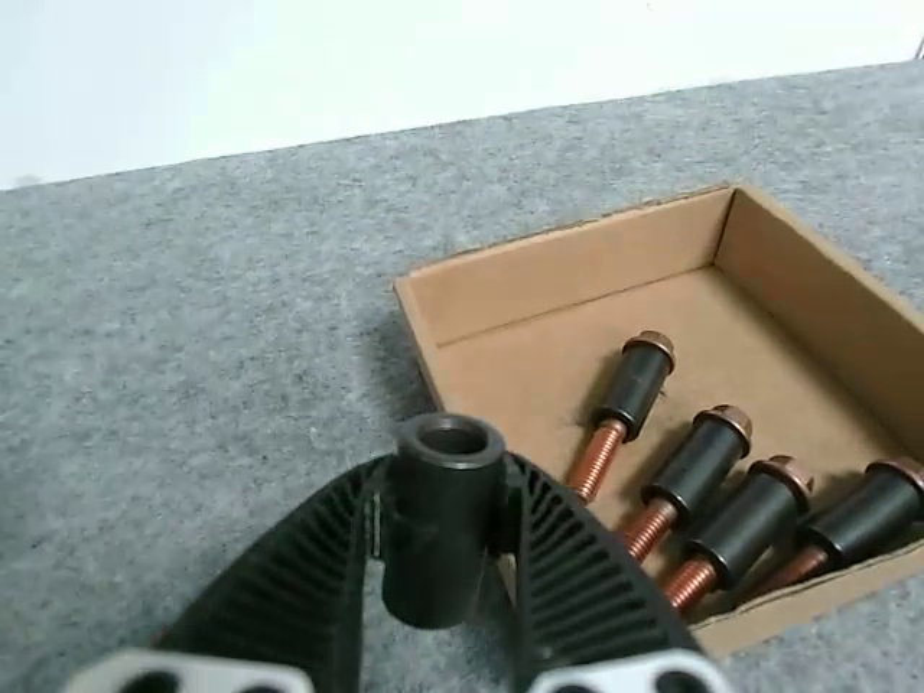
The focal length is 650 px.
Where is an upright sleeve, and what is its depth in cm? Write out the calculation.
Pixel: (441, 519)
Edges: (403, 621), (468, 416)
Size in the image = sqrt((468 - 403)^2 + (621 - 416)^2) = 215 px
Real size ≈ 4.0 cm
Depth = focal length * real size / size in the image = 650 * 4.0 / 215 = 12.1 cm
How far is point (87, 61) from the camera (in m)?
0.37
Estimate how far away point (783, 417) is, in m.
0.23
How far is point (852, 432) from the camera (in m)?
0.23
